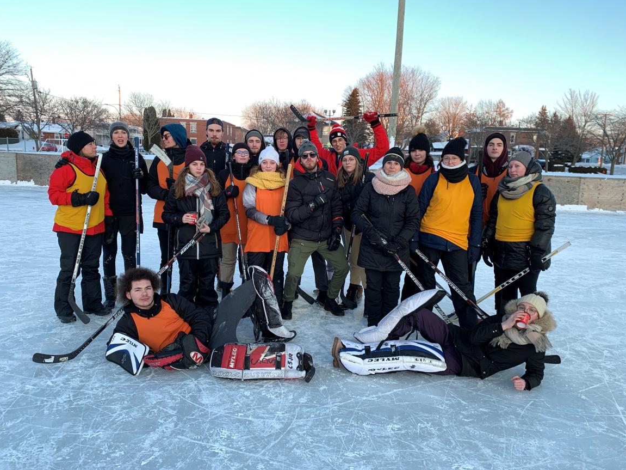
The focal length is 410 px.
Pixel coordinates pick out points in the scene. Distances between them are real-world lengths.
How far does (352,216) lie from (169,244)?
1688 mm

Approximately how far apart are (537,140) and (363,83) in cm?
1296

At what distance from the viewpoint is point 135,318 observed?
2.75m

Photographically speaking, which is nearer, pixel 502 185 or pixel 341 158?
pixel 502 185

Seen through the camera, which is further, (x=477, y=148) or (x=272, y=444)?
(x=477, y=148)

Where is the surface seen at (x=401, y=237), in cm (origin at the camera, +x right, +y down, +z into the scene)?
(71, 2, 329)

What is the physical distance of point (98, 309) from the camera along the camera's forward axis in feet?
11.9

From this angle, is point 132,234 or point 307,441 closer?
point 307,441

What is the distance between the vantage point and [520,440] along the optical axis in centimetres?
217

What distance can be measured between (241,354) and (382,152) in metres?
2.58

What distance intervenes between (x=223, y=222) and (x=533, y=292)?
263cm

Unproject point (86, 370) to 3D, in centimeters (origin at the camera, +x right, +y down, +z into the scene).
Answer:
(-152, 90, 271)

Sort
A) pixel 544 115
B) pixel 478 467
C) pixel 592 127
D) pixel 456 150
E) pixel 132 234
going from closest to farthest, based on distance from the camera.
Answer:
pixel 478 467
pixel 456 150
pixel 132 234
pixel 592 127
pixel 544 115

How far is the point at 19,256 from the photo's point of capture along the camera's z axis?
5.28 metres

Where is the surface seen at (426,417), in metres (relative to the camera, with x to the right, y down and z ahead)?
(0.65, 1.04, 2.33)

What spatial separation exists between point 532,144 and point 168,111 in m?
36.8

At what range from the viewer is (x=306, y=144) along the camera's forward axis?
11.9ft

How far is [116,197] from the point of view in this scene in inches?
148

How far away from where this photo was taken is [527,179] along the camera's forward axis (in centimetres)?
315

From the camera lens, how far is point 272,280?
360 centimetres

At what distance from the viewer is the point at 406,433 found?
2.19 meters

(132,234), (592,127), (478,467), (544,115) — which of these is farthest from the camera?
(544,115)

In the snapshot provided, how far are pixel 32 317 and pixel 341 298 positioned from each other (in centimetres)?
281
